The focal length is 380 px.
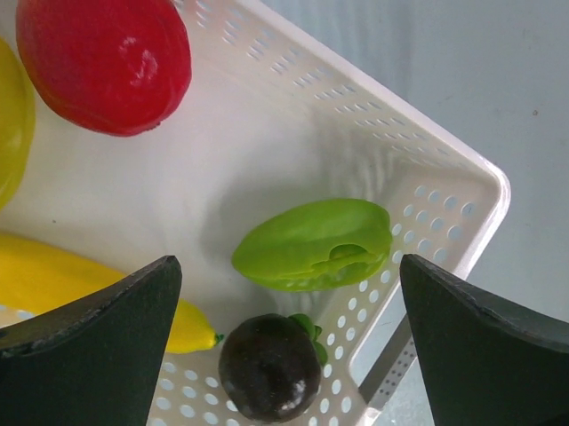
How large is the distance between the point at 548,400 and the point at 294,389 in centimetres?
18.2

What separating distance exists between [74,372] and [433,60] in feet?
0.868

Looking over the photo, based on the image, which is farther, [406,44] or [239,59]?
[406,44]

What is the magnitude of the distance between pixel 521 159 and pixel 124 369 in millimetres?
302

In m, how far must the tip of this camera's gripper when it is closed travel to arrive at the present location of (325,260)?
0.076

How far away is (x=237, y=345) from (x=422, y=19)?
23.8cm

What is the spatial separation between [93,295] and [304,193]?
0.175 meters

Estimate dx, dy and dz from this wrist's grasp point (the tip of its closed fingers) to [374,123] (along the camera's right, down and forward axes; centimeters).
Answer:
(4.8, -6.9, 6.2)

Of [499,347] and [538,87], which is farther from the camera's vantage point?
[538,87]

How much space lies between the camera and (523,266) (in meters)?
0.312

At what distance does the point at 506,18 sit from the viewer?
0.841ft

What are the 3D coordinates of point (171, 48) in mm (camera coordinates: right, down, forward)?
(-51, -75, 174)

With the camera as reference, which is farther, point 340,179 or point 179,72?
point 340,179

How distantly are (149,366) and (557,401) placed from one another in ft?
0.341

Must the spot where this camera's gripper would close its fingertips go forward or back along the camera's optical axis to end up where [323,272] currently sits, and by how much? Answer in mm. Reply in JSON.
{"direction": "forward", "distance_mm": 73}

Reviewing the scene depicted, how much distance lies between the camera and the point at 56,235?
23.5 cm

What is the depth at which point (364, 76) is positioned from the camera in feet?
0.541

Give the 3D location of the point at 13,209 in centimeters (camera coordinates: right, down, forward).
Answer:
(-15.9, -0.2, 22.7)

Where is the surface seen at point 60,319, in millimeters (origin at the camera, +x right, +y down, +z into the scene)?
(-49, 23, 84)

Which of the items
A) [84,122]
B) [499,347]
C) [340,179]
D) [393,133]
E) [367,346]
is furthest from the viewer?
[367,346]

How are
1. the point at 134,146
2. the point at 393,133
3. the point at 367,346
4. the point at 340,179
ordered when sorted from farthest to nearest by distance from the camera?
1. the point at 367,346
2. the point at 340,179
3. the point at 134,146
4. the point at 393,133

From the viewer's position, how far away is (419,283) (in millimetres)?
124

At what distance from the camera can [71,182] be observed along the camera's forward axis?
229mm

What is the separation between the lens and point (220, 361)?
0.238 metres

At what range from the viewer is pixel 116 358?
9.5cm

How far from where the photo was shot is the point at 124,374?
0.100m

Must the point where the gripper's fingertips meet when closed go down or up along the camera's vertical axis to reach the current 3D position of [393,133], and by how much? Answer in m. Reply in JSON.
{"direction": "up", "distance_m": 0.063}
